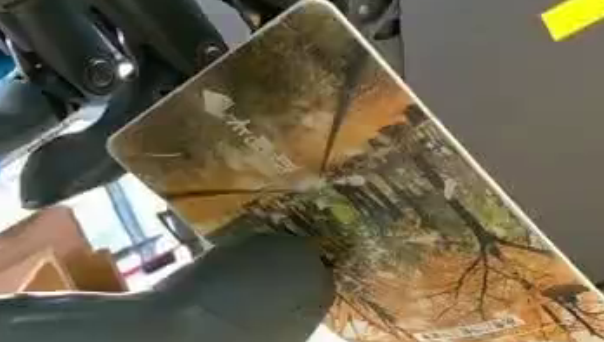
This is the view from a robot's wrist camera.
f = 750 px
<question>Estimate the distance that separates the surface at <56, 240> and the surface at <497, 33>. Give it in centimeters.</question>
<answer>The distance is about 19.3 cm.</answer>
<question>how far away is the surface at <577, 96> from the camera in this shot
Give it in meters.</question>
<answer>0.288 m, roughly.</answer>
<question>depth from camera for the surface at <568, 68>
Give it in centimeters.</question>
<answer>28.5 cm.</answer>
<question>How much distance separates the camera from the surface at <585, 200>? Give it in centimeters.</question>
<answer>Depth: 30.2 cm.</answer>
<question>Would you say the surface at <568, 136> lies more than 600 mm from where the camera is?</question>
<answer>no</answer>
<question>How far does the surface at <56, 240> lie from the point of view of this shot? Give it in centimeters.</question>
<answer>It's about 30.7 cm away.</answer>
